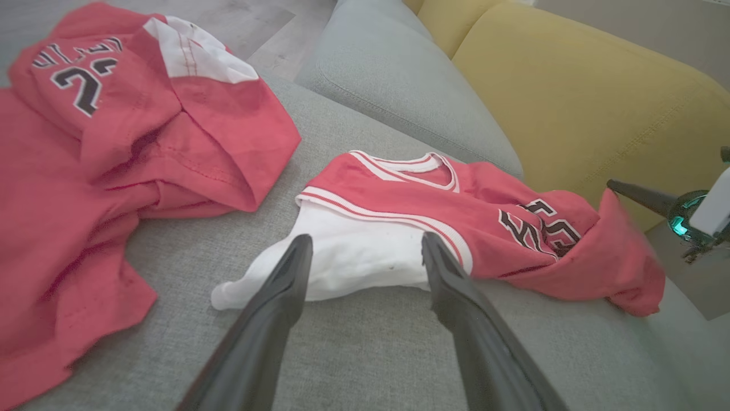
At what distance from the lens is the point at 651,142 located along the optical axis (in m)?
0.509

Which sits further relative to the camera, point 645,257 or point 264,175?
point 645,257

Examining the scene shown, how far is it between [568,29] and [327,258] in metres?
1.048

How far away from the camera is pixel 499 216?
213 mm

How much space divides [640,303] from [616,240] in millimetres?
93

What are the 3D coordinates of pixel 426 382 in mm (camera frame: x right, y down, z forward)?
(33, 90, 151)

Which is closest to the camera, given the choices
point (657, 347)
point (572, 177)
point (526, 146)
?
point (657, 347)

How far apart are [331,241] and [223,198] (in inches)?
2.54

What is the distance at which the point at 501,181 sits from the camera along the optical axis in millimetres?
276

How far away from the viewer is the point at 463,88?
32.32 inches

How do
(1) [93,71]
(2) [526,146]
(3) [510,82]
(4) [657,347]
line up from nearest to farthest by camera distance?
(1) [93,71] < (4) [657,347] < (2) [526,146] < (3) [510,82]

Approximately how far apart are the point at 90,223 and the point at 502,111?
100.8 centimetres

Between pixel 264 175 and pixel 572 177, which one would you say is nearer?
pixel 264 175

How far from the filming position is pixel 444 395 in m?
0.150

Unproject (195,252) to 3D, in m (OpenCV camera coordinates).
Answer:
(-0.087, 0.017, 0.142)

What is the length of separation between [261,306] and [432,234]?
6.1cm

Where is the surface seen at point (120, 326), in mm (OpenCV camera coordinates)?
(-90, 40, 99)

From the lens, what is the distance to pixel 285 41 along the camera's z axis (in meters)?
1.457

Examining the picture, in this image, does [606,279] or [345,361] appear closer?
[345,361]

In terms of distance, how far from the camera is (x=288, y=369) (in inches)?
5.03

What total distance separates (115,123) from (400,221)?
14.8 cm

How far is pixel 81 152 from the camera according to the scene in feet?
0.354

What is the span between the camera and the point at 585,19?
109.5 centimetres
